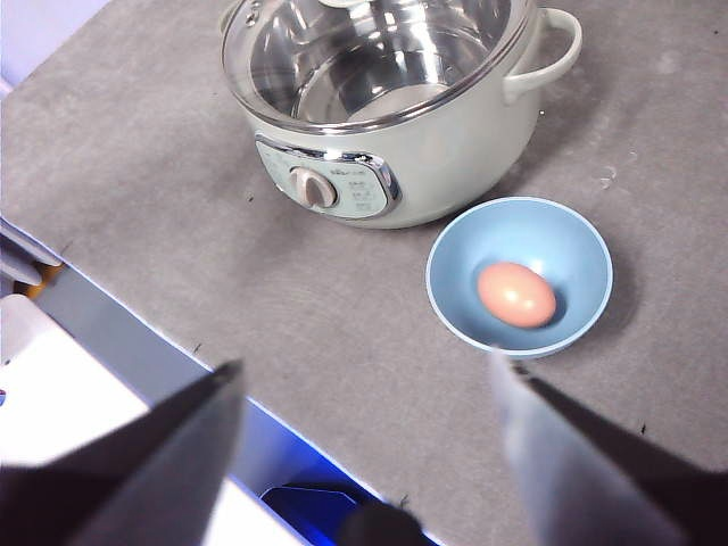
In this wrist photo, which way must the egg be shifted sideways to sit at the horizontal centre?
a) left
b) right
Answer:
a
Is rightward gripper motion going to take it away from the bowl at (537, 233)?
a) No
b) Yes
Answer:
a
